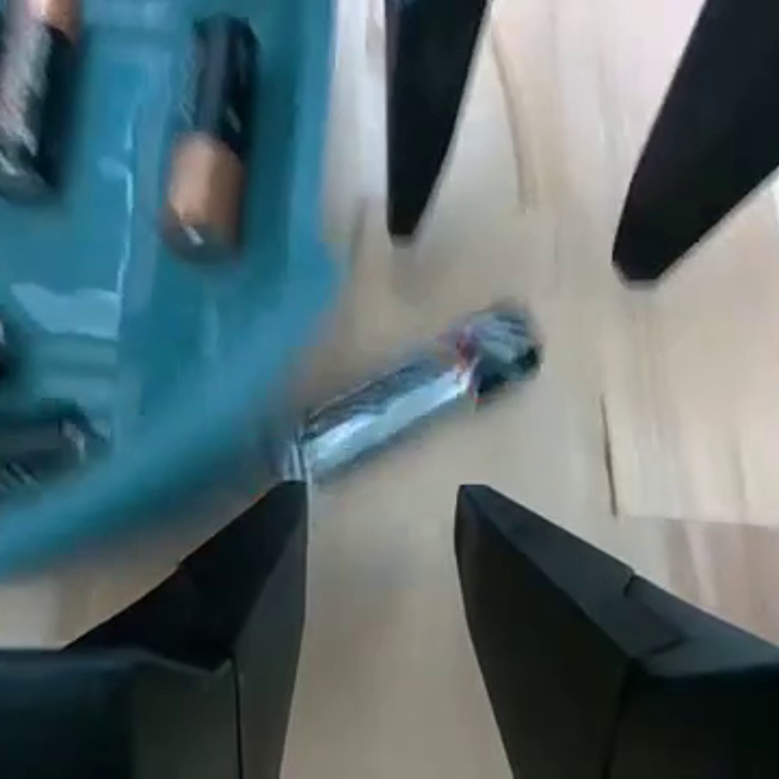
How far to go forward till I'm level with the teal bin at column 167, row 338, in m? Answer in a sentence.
Along where the gripper points, the separation between its tips and the teal bin at column 167, row 338 is 0.028 m.
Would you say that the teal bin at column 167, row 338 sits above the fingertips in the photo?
Yes.
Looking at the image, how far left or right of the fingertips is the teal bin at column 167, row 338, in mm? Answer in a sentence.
To line the gripper up with the teal bin at column 167, row 338, it needs to move 39 mm left.
